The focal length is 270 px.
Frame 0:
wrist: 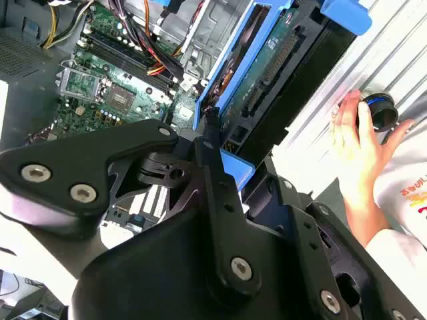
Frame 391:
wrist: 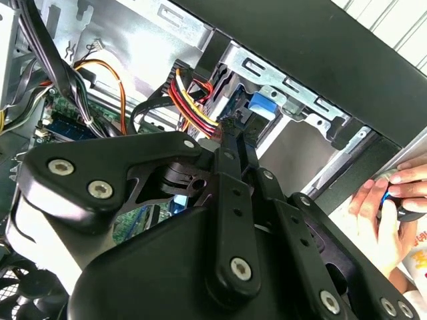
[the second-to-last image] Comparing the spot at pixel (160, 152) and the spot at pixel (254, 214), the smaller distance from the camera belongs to the spot at pixel (160, 152).
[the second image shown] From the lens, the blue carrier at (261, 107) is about fifteen centimetres away.
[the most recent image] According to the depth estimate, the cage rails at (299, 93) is fourteen centimetres from the camera.
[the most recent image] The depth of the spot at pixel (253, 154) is fourteen centimetres.
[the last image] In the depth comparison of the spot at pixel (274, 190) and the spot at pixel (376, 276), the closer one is the spot at pixel (376, 276).
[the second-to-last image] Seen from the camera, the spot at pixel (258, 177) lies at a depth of thirteen centimetres.
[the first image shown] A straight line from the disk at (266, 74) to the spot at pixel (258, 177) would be five centimetres long.
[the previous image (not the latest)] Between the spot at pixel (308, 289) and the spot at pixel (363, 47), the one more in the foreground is the spot at pixel (308, 289).
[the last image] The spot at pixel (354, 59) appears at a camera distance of thirteen centimetres.
